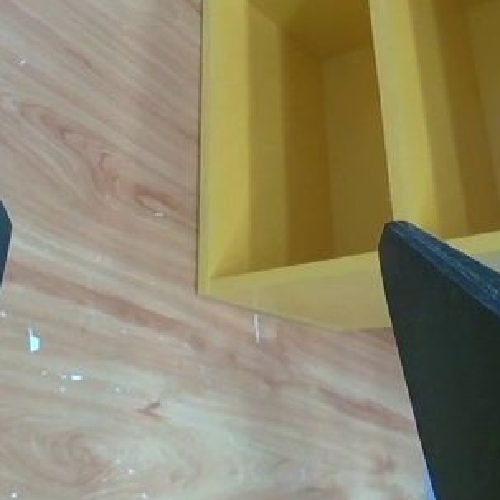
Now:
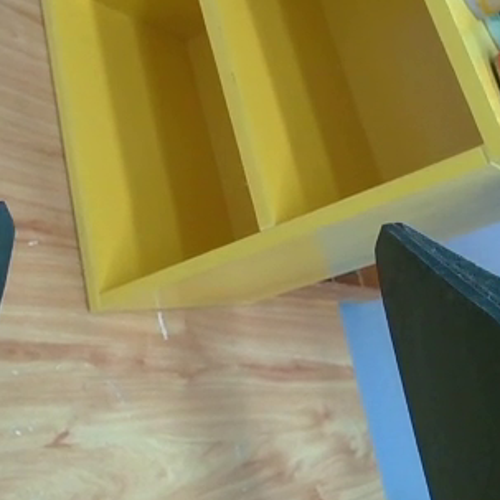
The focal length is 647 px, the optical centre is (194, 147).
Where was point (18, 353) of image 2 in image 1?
[130, 315]
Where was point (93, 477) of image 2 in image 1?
[173, 454]
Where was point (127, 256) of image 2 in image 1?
[238, 250]
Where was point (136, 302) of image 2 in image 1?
[243, 296]
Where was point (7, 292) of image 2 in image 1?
[130, 254]
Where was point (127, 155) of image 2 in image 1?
[255, 155]
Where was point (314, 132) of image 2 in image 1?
[454, 168]
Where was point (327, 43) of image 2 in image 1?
[472, 88]
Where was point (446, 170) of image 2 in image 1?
out of view
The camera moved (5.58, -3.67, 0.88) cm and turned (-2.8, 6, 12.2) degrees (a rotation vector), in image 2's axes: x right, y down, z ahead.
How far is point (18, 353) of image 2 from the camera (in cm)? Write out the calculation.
Match in image 1: (130, 315)
Lens distortion: small
Without the rotation = (130, 315) rotated by (2.8, -6, -12.2) degrees = (96, 301)
Shift in x = 96 - 18 = 78 px
Pixels from centre = 96 - 194 = -98 px
Depth = (focal length * move right - pixels from centre * move ahead) / shift = (647 * 5.58 - (-98) * 0.88) / 78 = (3610.26 - (-86.24)) / 78 = 3696.5 / 78 = 47.4 cm
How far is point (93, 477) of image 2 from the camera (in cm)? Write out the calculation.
Match in image 1: (173, 454)
Lens distortion: small
Without the rotation = (173, 454) rotated by (2.8, -6, -12.2) degrees = (168, 422)
Shift in x = 168 - 93 = 75 px
Pixels from centre = 168 - 194 = -26 px
Depth = (focal length * move right - pixels from centre * move ahead) / shift = (647 * 5.58 - (-26) * 0.88) / 75 = (3610.26 - (-22.88)) / 75 = 3633.14 / 75 = 48.4 cm
